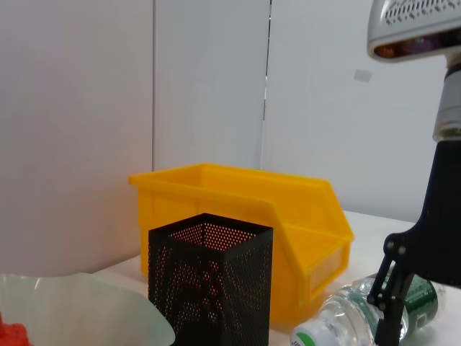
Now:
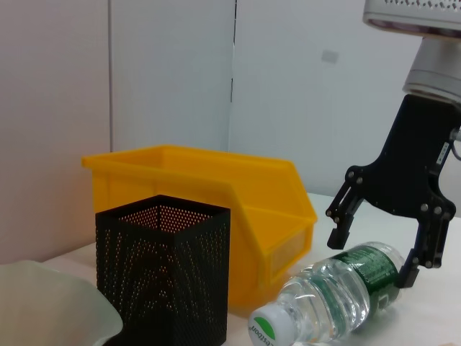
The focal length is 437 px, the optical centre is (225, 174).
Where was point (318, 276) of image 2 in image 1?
[357, 294]
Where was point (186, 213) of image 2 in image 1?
[230, 231]
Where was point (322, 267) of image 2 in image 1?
[361, 285]
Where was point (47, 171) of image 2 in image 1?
[97, 189]
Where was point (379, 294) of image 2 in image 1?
[417, 313]
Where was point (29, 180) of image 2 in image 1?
[81, 197]
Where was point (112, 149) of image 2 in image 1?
[154, 167]
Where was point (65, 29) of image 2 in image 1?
[115, 56]
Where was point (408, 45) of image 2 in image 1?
[443, 63]
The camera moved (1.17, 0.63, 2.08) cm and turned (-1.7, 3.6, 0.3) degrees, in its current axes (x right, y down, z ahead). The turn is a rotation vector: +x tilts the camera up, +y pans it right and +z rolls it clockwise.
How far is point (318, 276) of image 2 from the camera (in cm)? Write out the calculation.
In image 1: (357, 294)
Lens distortion: small
Without the rotation = (357, 294) rotated by (1.7, -3.6, -0.3) degrees = (327, 278)
Parallax in x = 327 - 318 = 9 px, too small to triangulate
Estimated depth ≈ 35.2 cm
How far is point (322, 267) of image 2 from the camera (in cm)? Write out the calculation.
In image 1: (361, 285)
Lens distortion: small
Without the rotation = (361, 285) rotated by (1.7, -3.6, -0.3) degrees = (331, 269)
Parallax in x = 331 - 322 = 9 px, too small to triangulate
Estimated depth ≈ 36.8 cm
